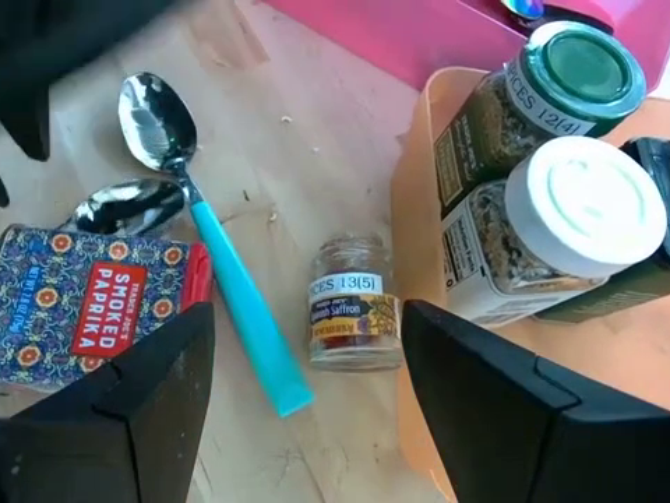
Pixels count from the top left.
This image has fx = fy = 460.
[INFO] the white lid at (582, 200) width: 5 centimetres.
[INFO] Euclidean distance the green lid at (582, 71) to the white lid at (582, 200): 5 centimetres.
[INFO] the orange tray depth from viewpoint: 24 centimetres.
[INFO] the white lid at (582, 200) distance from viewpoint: 14 centimetres.
